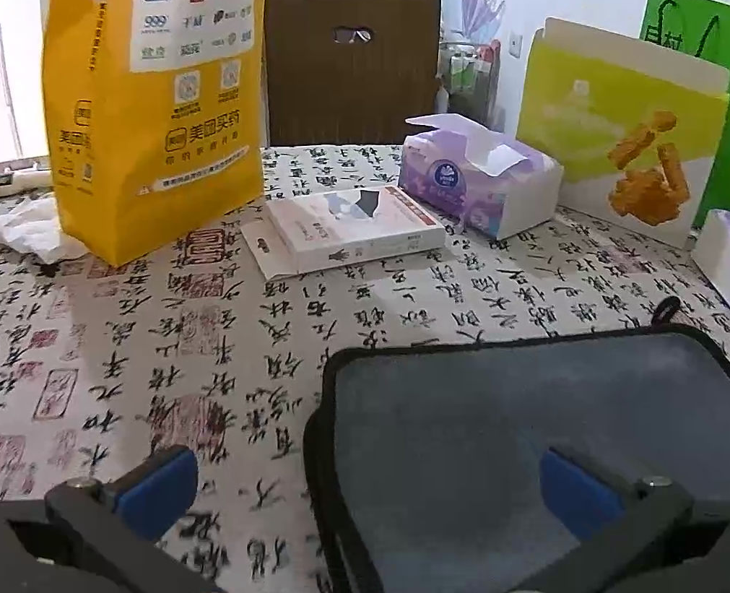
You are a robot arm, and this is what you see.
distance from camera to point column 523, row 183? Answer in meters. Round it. 0.46 m
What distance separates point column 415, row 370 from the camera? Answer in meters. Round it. 0.32 m
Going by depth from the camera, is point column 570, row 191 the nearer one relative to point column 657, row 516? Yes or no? No
